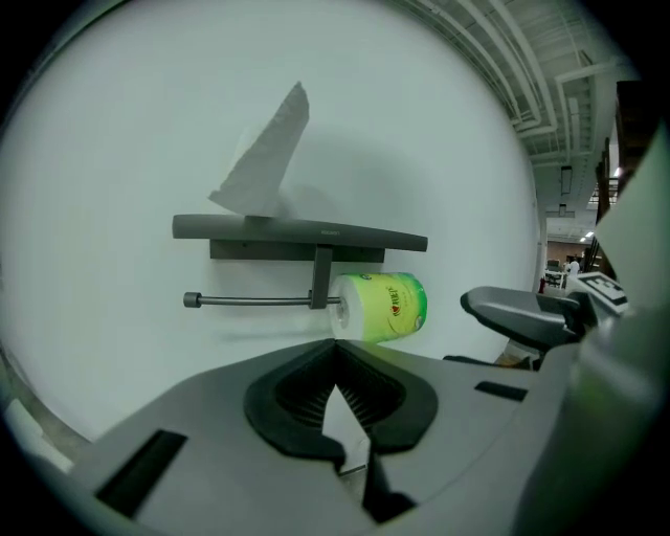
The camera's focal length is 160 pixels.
the thin bar located at column 251, row 302 depth from viewpoint (meters) ... 0.149
the spot at column 411, row 181 depth estimate (meters) ... 0.280
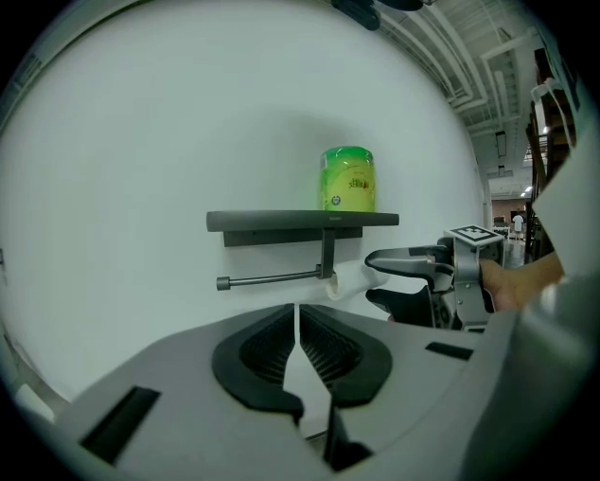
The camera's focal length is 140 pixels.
the spot at column 296, row 204 depth from viewpoint (meters) ... 0.251
the holder bar located at column 271, row 278 depth estimate (meters) ... 0.173
